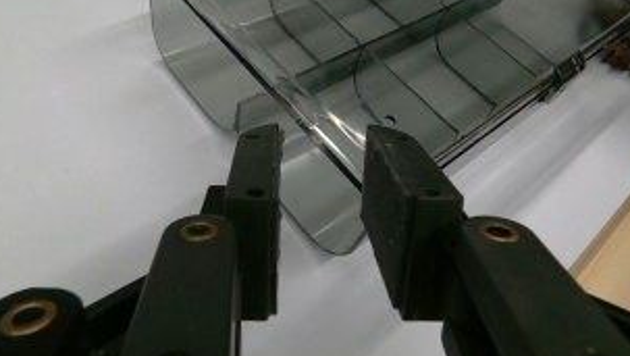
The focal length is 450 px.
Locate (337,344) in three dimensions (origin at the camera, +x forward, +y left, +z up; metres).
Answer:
(0.144, -0.007, -0.052)

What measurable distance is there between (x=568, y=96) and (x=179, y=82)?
197mm

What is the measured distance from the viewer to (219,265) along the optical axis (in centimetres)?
6.6

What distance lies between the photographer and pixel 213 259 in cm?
6.8

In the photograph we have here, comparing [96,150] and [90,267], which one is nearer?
[90,267]

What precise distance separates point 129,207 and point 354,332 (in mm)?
86

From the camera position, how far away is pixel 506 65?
20.3 centimetres

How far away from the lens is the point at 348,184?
116mm

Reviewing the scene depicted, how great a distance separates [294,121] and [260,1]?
0.349 ft

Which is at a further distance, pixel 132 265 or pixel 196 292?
pixel 132 265

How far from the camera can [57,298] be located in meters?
0.06

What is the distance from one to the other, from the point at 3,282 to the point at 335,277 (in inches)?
4.07

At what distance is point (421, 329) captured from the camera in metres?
0.15

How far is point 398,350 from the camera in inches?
5.82

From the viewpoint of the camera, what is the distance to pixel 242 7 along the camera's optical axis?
20.5cm

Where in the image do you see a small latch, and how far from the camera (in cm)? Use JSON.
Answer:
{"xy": [566, 73], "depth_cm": 16.2}

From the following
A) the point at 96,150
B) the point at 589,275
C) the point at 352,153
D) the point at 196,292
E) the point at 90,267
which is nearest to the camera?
the point at 196,292

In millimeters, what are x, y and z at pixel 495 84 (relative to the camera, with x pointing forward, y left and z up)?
(211, -83, 43)
